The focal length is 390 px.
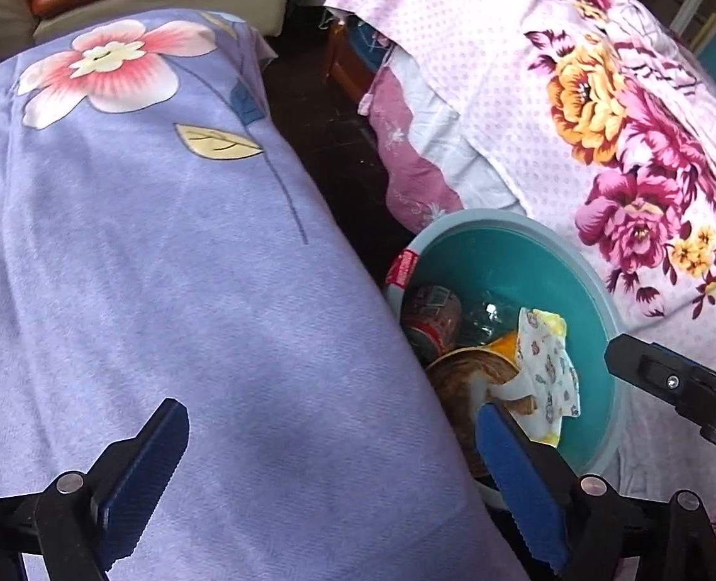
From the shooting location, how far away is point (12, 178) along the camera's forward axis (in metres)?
0.15

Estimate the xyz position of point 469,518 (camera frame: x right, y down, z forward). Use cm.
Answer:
(5.1, 10.0, 14.5)

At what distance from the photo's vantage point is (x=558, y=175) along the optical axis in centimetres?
35.2

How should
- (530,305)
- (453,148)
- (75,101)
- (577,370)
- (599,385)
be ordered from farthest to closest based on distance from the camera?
(453,148)
(530,305)
(577,370)
(599,385)
(75,101)

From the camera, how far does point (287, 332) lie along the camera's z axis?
163 millimetres

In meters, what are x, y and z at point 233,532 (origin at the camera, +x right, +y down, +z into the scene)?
(-0.046, 0.092, 0.121)

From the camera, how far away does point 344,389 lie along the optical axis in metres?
0.16

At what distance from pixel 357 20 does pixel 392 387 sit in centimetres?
60.6

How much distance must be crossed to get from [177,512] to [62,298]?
0.11m

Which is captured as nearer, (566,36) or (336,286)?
(336,286)

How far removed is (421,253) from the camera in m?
0.27

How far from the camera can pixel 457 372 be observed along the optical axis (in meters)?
0.29

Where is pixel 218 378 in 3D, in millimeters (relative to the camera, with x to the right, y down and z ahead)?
(-56, 36, 146)

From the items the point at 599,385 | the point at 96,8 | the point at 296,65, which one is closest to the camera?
the point at 599,385

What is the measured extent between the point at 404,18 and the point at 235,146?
1.257ft

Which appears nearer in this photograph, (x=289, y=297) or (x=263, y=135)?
(x=289, y=297)

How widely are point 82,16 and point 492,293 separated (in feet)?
3.09

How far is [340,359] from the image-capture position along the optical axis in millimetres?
163

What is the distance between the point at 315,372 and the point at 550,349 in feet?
0.77

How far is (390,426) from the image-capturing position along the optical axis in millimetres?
155

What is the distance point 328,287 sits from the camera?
17.6 centimetres

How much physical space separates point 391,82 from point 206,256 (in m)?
0.49
